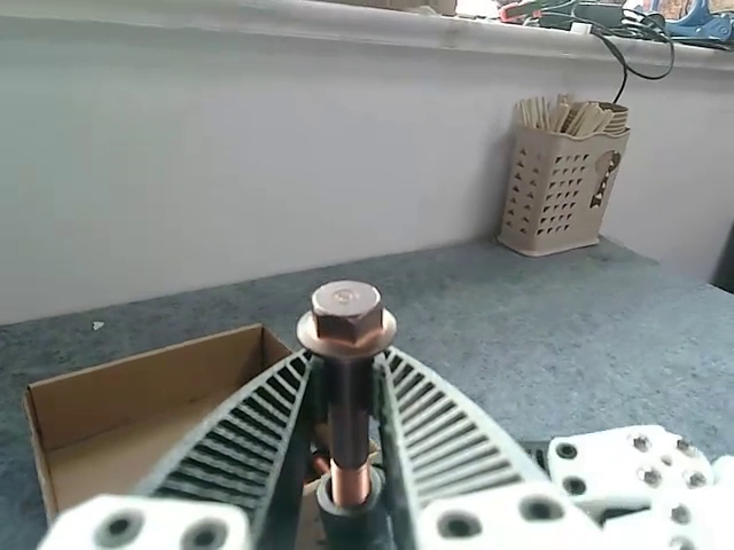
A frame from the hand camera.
The camera is separated from the copper bolt located at (x=345, y=383) by 12 centimetres.
By my estimate, the point at (x=278, y=342) is 37 centimetres from the camera.
Of the point at (x=369, y=89) and the point at (x=17, y=345), the one sitting further away is the point at (x=369, y=89).
